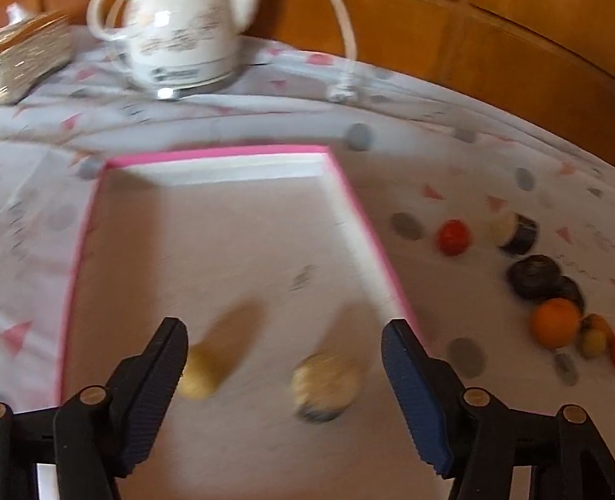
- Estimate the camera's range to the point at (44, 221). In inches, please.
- About 9.4 inches.
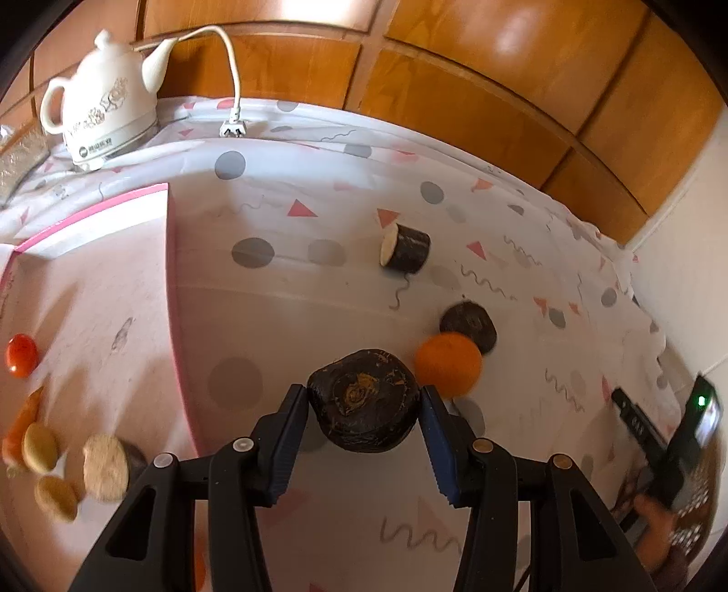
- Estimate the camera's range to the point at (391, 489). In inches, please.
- About 5.0 inches.
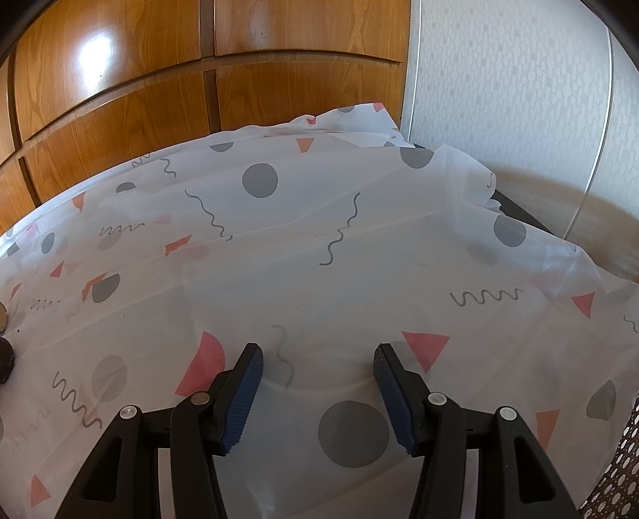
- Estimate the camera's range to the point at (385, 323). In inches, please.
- About 5.3 inches.
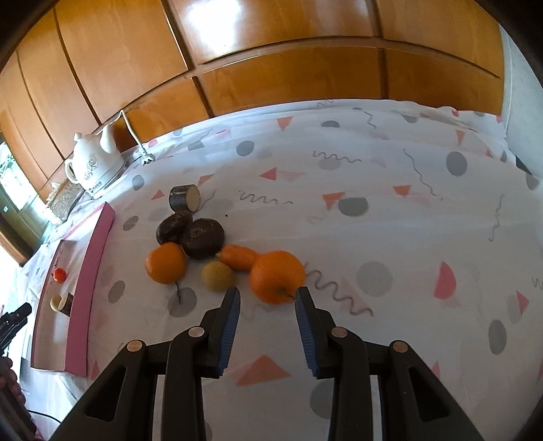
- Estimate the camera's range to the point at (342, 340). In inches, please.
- About 2.8 inches.
